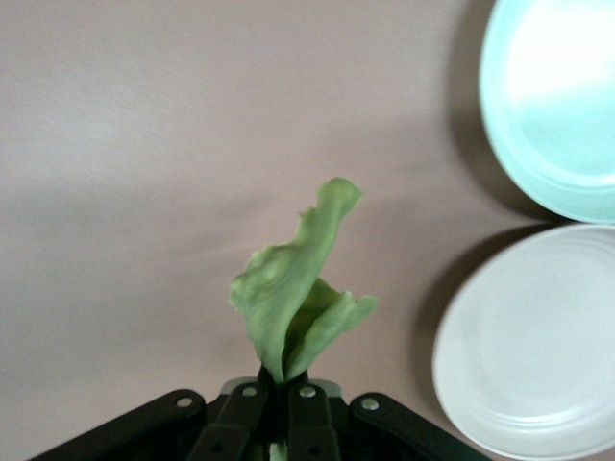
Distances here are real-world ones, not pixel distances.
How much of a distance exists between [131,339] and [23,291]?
0.277 feet

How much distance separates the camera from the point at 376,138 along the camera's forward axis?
9.94 inches

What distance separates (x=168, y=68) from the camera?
23.7 centimetres

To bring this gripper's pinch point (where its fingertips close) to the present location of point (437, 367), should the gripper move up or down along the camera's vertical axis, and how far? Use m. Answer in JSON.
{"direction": "down", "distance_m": 0.037}

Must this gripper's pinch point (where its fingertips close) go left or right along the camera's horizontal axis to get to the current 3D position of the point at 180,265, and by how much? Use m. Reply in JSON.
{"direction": "left", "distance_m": 0.085}

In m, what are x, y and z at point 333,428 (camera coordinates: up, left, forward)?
(-0.054, -0.007, 0.103)

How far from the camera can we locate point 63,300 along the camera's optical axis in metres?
0.28

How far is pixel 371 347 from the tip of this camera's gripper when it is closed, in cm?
14.6

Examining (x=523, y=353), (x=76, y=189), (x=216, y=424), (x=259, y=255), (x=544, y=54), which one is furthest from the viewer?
(x=523, y=353)

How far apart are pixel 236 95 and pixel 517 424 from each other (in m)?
0.34

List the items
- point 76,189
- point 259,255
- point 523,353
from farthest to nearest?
point 523,353 → point 76,189 → point 259,255

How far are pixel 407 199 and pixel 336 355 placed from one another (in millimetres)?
135

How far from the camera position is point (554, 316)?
0.28m

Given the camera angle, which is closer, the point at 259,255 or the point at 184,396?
the point at 184,396

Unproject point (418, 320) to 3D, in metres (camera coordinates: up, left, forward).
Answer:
(-0.067, -0.084, 0.289)

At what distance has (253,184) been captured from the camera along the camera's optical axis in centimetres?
25.8

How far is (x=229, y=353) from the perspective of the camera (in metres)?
0.29

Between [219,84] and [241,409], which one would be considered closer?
[241,409]

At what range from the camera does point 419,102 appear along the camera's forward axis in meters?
0.25

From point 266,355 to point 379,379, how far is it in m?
0.20

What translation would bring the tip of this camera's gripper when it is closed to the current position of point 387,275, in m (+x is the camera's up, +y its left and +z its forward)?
(0.032, -0.068, 0.115)

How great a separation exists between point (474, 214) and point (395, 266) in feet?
0.22

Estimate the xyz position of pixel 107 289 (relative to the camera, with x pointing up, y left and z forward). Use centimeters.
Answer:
(-4.1, 15.1, 27.5)

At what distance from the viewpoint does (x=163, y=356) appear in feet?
0.96

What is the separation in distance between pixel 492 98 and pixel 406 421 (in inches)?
8.12

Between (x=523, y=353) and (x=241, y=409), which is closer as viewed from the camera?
(x=241, y=409)

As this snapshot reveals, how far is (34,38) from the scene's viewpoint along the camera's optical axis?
22.9cm
